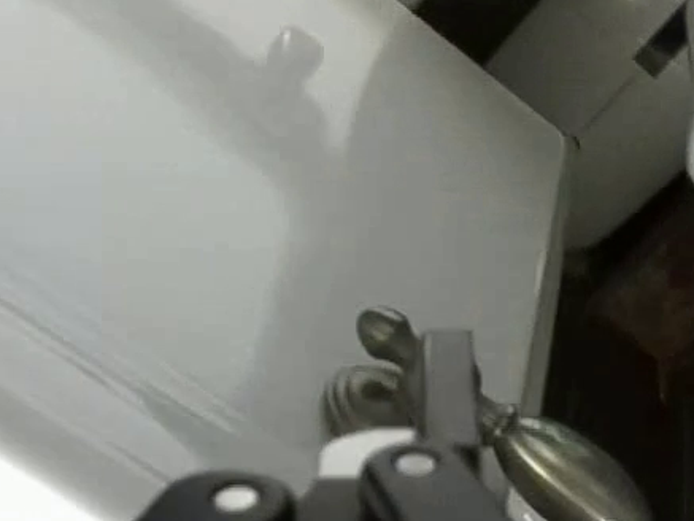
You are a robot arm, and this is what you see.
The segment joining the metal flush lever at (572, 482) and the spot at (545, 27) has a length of 57.4cm.
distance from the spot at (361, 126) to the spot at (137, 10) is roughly 8.7cm
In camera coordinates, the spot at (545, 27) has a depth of 80.5cm.
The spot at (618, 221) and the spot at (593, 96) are 9.9cm apart.
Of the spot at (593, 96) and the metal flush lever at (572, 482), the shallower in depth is the metal flush lever at (572, 482).
